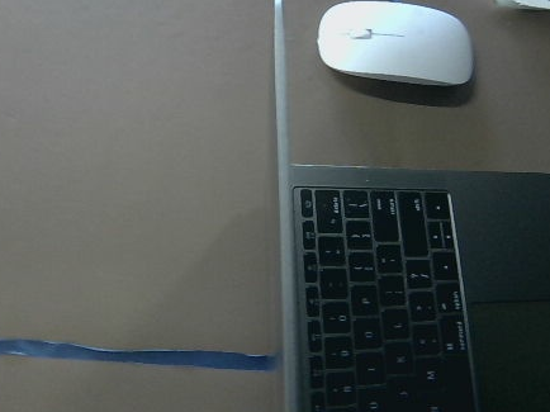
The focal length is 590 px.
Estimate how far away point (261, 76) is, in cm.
41.5
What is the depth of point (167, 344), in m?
0.35
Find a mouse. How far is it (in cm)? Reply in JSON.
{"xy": [384, 41], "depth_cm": 40.6}
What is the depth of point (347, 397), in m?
0.34
